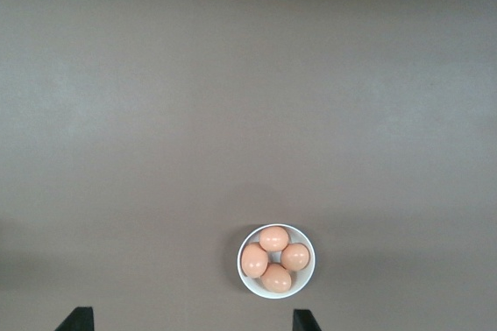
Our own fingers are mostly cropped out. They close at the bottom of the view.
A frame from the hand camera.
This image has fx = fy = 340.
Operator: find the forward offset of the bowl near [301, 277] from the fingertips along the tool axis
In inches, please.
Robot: 13.8 inches
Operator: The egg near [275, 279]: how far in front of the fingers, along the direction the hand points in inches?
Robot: 13.1 inches
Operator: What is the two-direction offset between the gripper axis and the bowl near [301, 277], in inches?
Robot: Right by 5.6 inches, then down by 4.4 inches
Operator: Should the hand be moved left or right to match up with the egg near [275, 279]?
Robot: Right
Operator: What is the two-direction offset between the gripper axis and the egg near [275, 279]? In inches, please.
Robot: Right by 3.9 inches, then down by 4.3 inches
